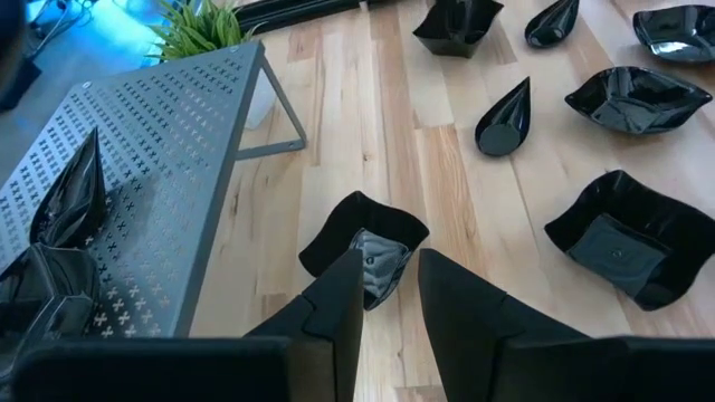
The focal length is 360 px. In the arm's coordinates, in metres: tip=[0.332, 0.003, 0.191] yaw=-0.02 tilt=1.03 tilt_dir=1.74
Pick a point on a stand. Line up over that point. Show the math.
Stand: at (134, 191)
Going straight down, the gripper lands at: (455, 387)
Offset right in the picture: about -0.195 m
Offset up in the picture: about 0.113 m
Picture right, in the arm's axes = (cos(yaw), sin(yaw)) = (cos(-0.02), sin(-0.02)) = (1.000, -0.020)
Picture up, in the arm's axes = (-sin(yaw), cos(yaw)) = (0.020, 1.000)
Move = offset right * picture right + offset up * picture up = -0.195 * (1.000, -0.020) + 0.113 * (0.020, 1.000) = (-0.193, 0.117) m
Target = tip + move = (0.332, 0.003) + (-0.193, 0.117) = (0.139, 0.120) m
Length of the move = sqrt((-0.193)^2 + 0.117^2) = 0.226 m
Lined up before the move (within 0.02 m)? 0.226 >= 0.02, so no
